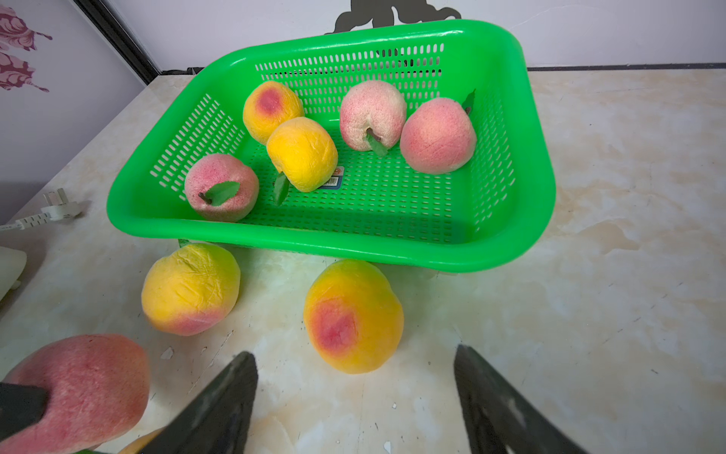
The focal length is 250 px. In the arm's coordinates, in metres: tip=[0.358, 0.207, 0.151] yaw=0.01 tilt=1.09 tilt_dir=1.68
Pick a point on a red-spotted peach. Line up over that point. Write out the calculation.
Red-spotted peach: pixel (437, 136)
Spot straight below the gripper: (390, 392)
Gap right in the picture ≈ 0.067 m
Gap up in the picture ≈ 0.189 m
Picture right, in the arm's axes = (cos(yaw), sin(yaw)) = (cos(0.01), sin(0.01)) = (1.000, 0.010)
Picture up, in the arm's axes = (-sin(yaw), cos(yaw)) = (-0.010, 1.000)
Move = gap right × picture right + gap up × picture up = 0.067 × (1.000, 0.010) + 0.189 × (-0.010, 1.000) = (0.065, 0.190) m
New position = tip + move = (0.358, 0.207) + (0.065, 0.190) = (0.423, 0.397) m
Distance to move = √(0.065² + 0.190²) = 0.201 m
Already lined up (within 0.02 m)? 0.201 ≥ 0.02, so no
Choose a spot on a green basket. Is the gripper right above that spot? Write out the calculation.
Green basket: pixel (459, 221)
Spot straight below the gripper: (390, 392)
Gap right in the picture ≈ 0.083 m
Gap up in the picture ≈ 0.138 m
Picture right, in the arm's axes = (cos(yaw), sin(yaw)) = (cos(0.01), sin(0.01)) = (1.000, 0.010)
Picture up, in the arm's axes = (-sin(yaw), cos(yaw)) = (-0.010, 1.000)
Move = gap right × picture right + gap up × picture up = 0.083 × (1.000, 0.010) + 0.138 × (-0.010, 1.000) = (0.082, 0.139) m
New position = tip + move = (0.358, 0.207) + (0.082, 0.139) = (0.440, 0.346) m
Distance to move = √(0.082² + 0.139²) = 0.161 m
Lined up (within 0.02 m)? 0.161 ≥ 0.02, so no
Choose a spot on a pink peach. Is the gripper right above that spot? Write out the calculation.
Pink peach: pixel (215, 169)
Spot straight below the gripper: (390, 392)
Gap right in the picture ≈ -0.163 m
Gap up in the picture ≈ 0.183 m
Picture right, in the arm's axes = (cos(yaw), sin(yaw)) = (cos(0.01), sin(0.01)) = (1.000, 0.010)
Picture up, in the arm's axes = (-sin(yaw), cos(yaw)) = (-0.010, 1.000)
Move = gap right × picture right + gap up × picture up = -0.163 × (1.000, 0.010) + 0.183 × (-0.010, 1.000) = (-0.165, 0.181) m
New position = tip + move = (0.358, 0.207) + (-0.165, 0.181) = (0.193, 0.388) m
Distance to move = √((-0.165)² + 0.181²) = 0.245 m
Lined up (within 0.02 m)? 0.245 ≥ 0.02, so no
